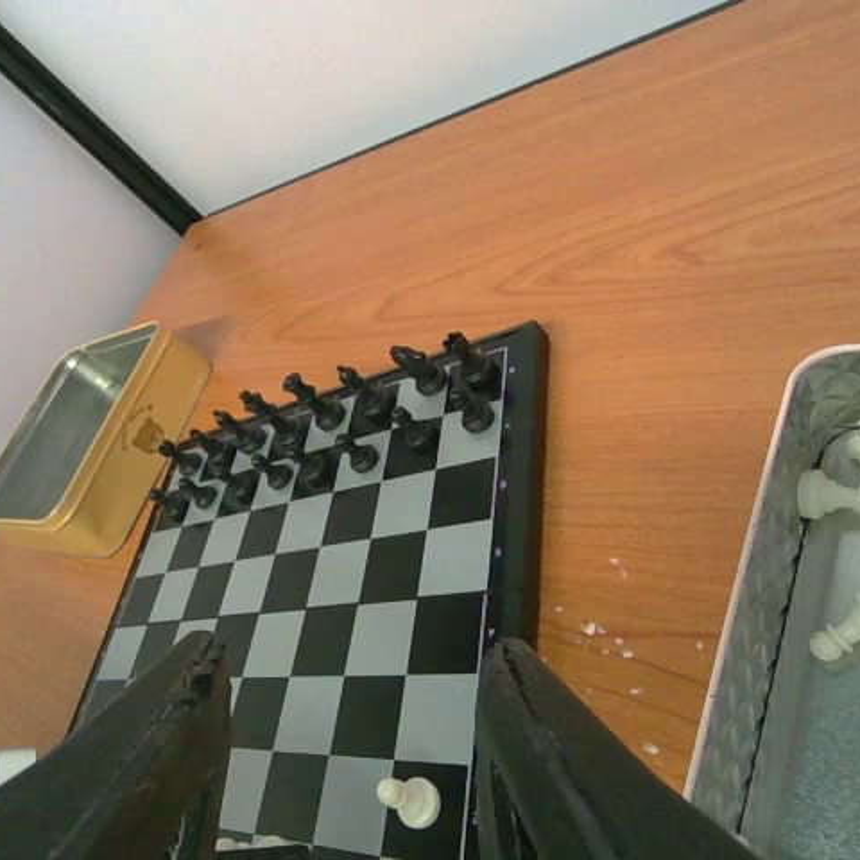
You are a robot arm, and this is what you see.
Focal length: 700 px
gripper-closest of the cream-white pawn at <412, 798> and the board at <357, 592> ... cream-white pawn
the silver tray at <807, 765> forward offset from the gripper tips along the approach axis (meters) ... 0.059
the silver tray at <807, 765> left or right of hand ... right
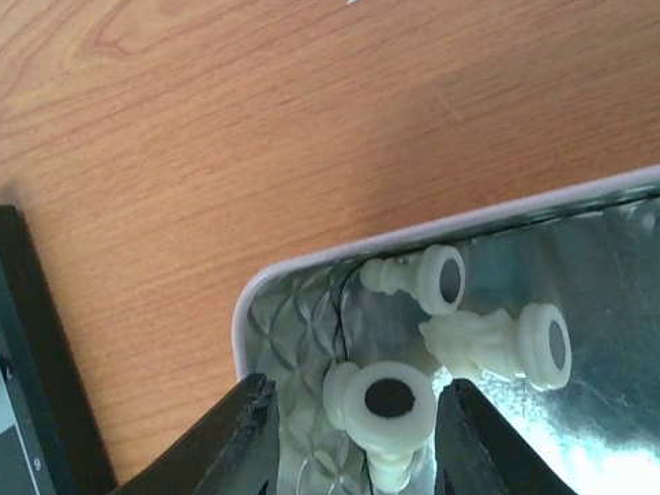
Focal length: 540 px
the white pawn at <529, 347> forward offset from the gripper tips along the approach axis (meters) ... 0.014
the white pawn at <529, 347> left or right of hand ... right
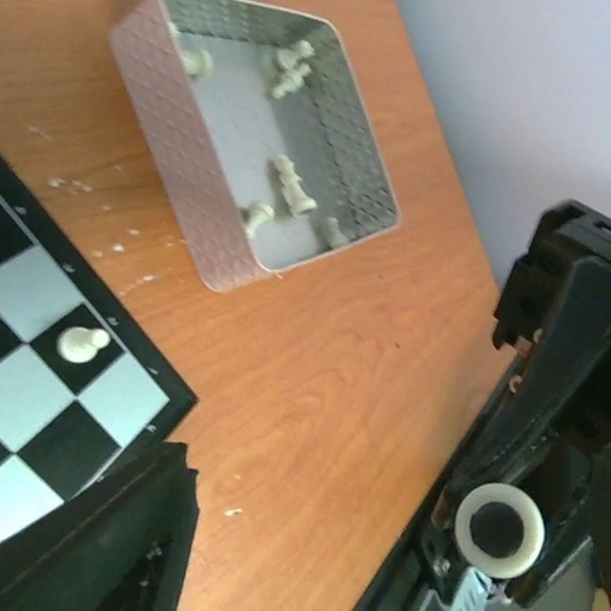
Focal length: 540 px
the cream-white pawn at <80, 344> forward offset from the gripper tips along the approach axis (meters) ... 0.129
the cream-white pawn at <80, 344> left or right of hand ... left
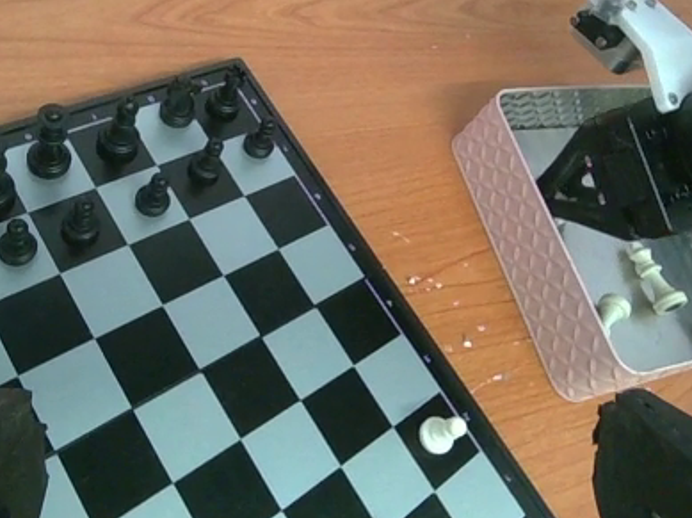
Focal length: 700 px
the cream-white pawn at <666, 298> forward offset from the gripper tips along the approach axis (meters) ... 0.271
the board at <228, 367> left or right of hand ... left
